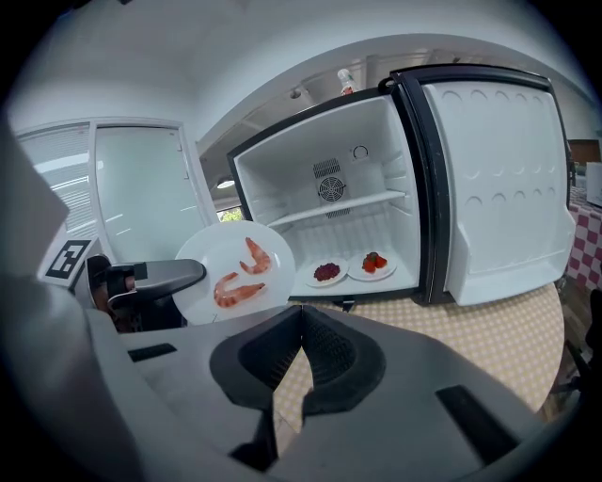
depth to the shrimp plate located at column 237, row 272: 0.153 meters.
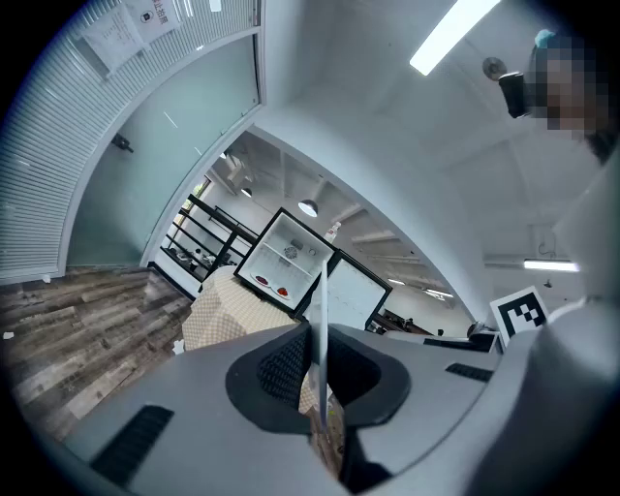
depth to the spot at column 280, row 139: 1.554 meters.
